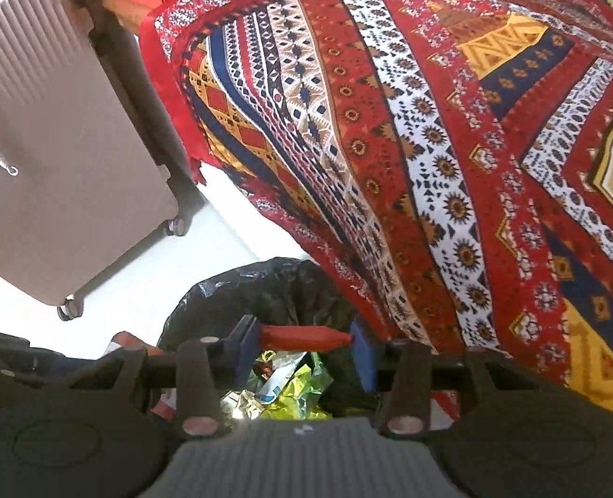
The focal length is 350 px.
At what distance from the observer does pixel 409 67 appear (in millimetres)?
218

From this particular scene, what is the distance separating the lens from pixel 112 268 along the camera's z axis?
0.903 metres

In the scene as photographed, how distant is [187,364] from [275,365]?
1.634 ft

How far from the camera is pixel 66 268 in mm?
738

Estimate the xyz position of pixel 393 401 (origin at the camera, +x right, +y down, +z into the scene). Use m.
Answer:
(0.018, 0.031, 0.066)

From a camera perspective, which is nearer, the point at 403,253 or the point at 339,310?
the point at 403,253

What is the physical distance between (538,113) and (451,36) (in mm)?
105

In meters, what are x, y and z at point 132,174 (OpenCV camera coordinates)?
(-0.393, -0.167, 0.710)

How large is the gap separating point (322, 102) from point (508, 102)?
0.433ft

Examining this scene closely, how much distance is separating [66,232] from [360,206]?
0.742 m

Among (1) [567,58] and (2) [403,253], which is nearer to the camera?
(2) [403,253]

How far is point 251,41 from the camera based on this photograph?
0.801 ft

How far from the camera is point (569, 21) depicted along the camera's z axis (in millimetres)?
278

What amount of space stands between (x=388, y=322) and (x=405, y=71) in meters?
0.195

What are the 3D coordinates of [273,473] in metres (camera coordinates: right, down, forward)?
(-0.005, 0.035, 0.046)

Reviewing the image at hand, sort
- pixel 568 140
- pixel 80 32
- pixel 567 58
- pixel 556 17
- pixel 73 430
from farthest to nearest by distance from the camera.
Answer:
pixel 80 32
pixel 556 17
pixel 567 58
pixel 568 140
pixel 73 430

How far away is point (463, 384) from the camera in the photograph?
0.077 metres

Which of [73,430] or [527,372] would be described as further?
[527,372]

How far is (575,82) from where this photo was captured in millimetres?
211

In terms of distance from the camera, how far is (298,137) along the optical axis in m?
0.219

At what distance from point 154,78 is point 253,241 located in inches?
16.98

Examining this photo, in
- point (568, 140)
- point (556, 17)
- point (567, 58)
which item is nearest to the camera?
point (568, 140)

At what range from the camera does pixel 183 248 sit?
92.1 cm
